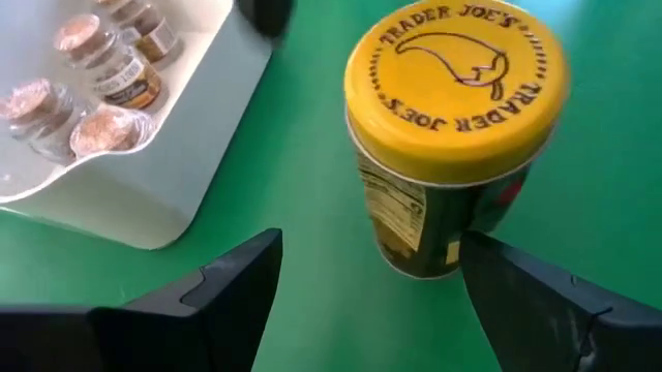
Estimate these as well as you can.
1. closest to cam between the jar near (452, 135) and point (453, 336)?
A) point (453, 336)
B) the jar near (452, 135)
B
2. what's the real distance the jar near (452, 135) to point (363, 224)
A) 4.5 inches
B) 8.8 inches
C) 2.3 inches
A
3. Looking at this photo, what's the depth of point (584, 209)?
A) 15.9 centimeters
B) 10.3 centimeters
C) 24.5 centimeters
A
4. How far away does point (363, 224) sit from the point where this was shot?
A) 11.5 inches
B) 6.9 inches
B
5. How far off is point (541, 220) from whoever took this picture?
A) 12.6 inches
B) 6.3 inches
B
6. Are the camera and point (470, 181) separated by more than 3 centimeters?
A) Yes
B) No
A
